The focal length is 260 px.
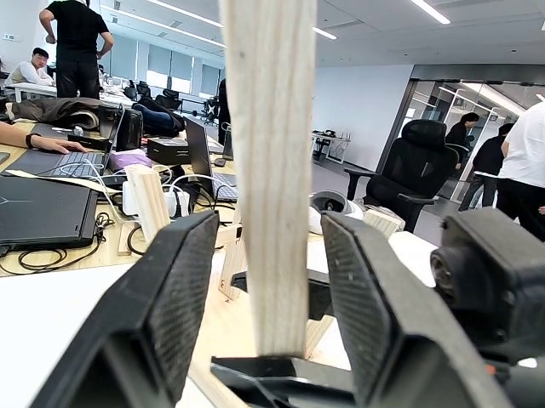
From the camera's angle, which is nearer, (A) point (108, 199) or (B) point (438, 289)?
(B) point (438, 289)

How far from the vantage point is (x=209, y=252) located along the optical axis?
0.088 meters

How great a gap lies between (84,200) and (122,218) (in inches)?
3.99

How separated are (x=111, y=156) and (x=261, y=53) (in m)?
1.035

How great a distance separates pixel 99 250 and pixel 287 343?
1.708 feet

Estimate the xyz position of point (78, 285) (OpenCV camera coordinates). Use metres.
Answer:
(-0.299, 0.116, 0.403)

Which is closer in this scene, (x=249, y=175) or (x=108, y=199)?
(x=249, y=175)

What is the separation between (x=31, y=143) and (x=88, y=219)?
69.3cm

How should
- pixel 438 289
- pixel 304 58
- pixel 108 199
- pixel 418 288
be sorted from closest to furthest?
pixel 418 288 → pixel 304 58 → pixel 438 289 → pixel 108 199

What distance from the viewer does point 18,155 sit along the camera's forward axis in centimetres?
86.8

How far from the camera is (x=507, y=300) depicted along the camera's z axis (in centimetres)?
7.2

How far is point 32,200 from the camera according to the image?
57.8cm

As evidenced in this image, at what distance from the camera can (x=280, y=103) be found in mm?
85

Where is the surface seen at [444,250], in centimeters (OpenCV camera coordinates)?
(6.5, 1.5, 9.6)

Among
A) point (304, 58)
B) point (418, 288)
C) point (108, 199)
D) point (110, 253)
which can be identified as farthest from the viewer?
point (108, 199)

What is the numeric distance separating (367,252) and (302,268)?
0.136 feet

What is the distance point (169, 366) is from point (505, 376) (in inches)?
5.05

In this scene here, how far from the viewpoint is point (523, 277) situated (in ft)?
0.227

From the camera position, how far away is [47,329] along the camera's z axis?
325 millimetres

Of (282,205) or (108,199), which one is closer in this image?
(282,205)

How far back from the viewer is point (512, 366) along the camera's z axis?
0.098m

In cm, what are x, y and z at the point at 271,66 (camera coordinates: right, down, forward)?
(0.0, -4.4, 8.0)

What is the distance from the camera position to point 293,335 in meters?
0.114
